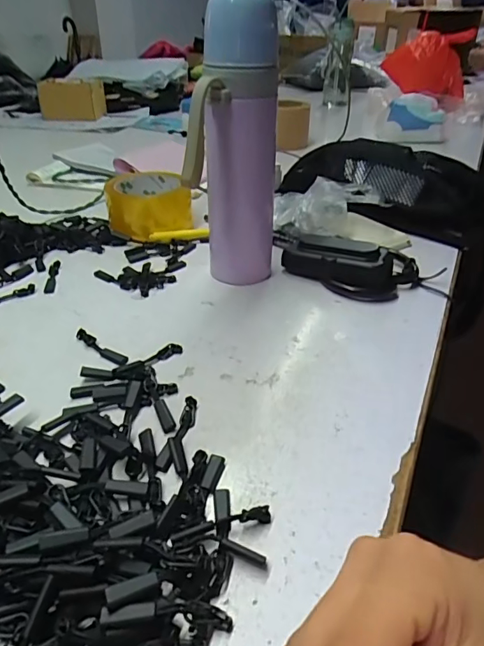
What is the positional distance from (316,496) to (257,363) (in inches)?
4.76

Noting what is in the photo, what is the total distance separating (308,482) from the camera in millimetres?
278

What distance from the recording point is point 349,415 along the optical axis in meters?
0.32

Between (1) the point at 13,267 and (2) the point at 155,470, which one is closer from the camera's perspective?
(2) the point at 155,470

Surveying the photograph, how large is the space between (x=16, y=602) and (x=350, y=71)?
179.6cm

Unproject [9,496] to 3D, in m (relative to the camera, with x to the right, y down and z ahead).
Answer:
(-0.121, 0.090, 0.243)

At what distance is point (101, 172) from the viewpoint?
0.73 metres

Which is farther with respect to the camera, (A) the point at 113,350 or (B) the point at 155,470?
(A) the point at 113,350

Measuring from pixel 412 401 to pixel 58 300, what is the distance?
0.33 meters

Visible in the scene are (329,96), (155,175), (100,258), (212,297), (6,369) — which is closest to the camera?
(6,369)

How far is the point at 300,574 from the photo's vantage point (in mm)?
235

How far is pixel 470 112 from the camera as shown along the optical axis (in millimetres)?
1145

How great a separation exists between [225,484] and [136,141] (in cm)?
93.5

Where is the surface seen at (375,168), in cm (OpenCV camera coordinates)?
(16.5, -19.1, 57.2)

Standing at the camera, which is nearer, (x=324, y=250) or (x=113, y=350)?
(x=113, y=350)

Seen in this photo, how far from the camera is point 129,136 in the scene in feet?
3.39

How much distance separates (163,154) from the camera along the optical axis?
1009 mm

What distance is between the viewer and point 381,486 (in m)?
0.28

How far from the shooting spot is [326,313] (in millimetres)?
429

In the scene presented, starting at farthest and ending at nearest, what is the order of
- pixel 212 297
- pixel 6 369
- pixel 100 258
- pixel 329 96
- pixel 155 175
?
pixel 329 96 → pixel 155 175 → pixel 100 258 → pixel 212 297 → pixel 6 369

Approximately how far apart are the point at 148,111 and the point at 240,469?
1.03m

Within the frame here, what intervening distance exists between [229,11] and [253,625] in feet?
1.33

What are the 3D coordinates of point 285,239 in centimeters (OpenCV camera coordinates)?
(5.1, -9.9, 54.5)
